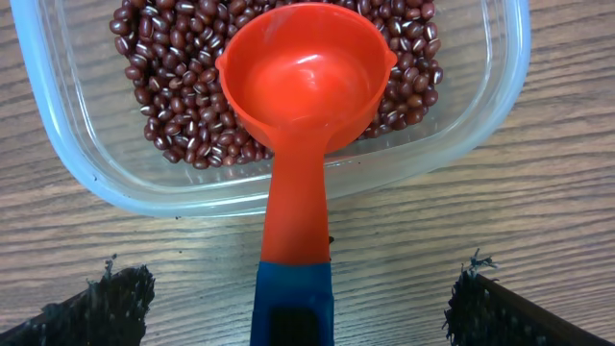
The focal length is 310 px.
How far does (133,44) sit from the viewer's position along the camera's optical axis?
0.130 metres

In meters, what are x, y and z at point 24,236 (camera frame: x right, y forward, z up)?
(-0.160, 0.177, -0.038)

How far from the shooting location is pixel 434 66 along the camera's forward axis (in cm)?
13.4

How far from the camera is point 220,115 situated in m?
0.144

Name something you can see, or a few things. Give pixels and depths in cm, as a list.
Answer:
- scoop (303, 82): 12.8 cm
- tub (86, 168): 9.9 cm

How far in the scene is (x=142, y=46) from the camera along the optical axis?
131mm

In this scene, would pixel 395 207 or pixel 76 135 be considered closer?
pixel 76 135

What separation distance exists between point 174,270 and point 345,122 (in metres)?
0.137

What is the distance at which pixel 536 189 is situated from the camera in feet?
0.577

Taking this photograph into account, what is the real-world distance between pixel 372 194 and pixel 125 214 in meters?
0.140

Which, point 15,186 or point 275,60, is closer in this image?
point 275,60

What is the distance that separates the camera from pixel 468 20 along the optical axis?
0.168 meters

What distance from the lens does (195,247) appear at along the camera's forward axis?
0.178 m

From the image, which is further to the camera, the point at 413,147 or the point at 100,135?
the point at 100,135

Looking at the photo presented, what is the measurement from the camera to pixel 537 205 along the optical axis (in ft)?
0.580

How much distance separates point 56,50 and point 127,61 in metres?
0.073

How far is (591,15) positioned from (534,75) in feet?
0.138

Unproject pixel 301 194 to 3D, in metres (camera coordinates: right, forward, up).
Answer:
(-0.001, 0.090, -0.007)
